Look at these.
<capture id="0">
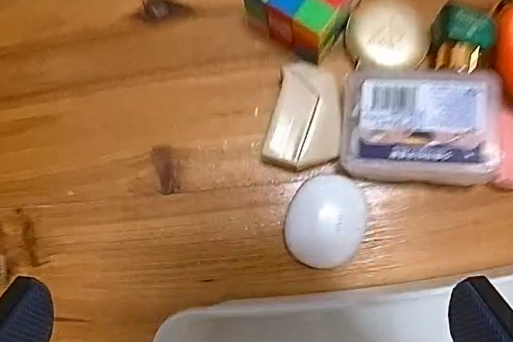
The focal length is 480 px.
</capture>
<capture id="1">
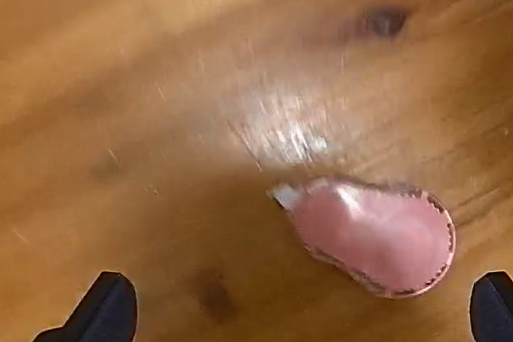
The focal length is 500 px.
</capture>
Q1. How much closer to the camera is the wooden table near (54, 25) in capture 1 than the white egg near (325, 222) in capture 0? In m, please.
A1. 0.044 metres

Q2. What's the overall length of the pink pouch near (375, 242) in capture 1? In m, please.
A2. About 0.067 metres

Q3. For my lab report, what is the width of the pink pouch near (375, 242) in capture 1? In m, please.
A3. About 0.039 metres

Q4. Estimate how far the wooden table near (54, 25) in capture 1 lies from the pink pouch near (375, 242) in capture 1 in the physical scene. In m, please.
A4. About 0.176 metres

